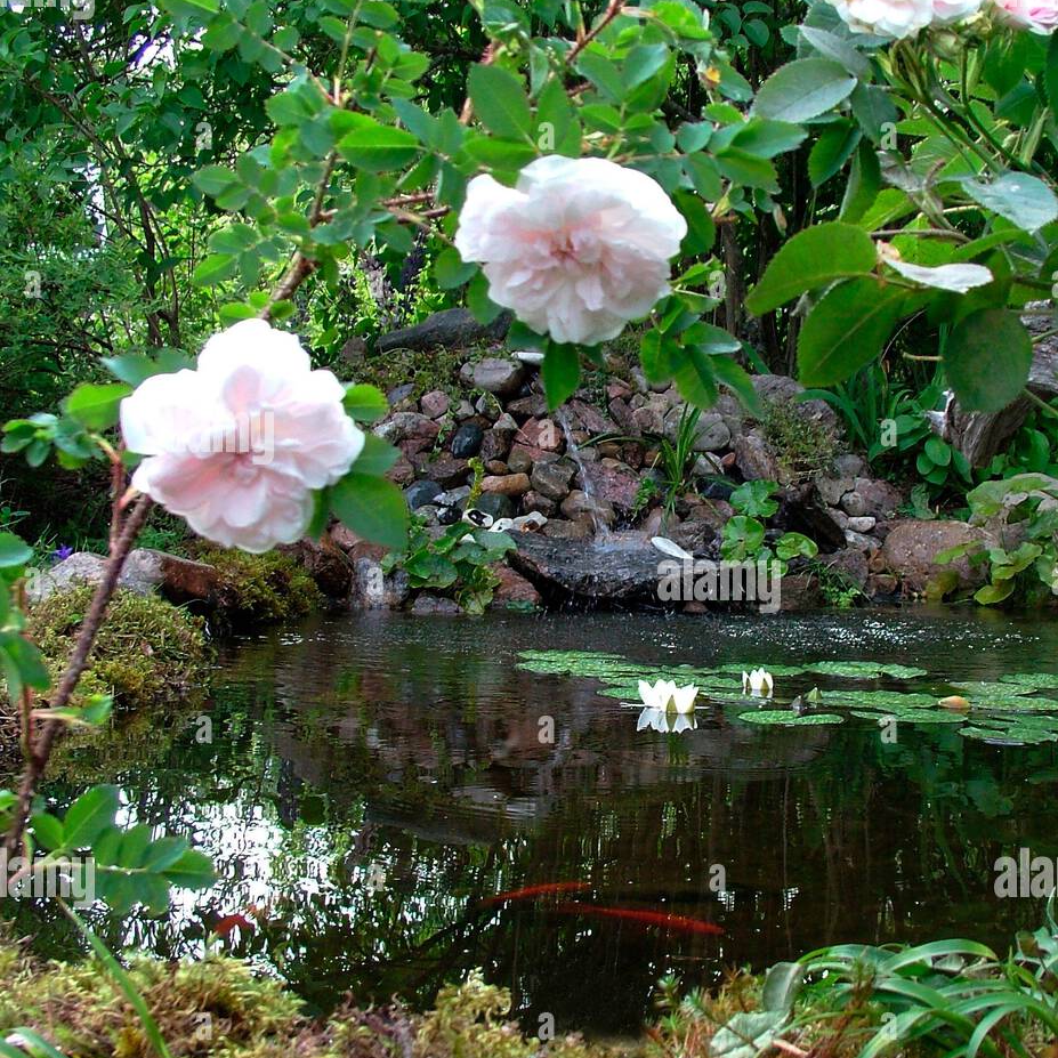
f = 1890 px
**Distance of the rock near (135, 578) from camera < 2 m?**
No.

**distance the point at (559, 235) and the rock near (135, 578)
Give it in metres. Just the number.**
2.62

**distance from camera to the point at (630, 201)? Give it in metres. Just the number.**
1.45

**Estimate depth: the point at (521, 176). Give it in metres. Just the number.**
1.46

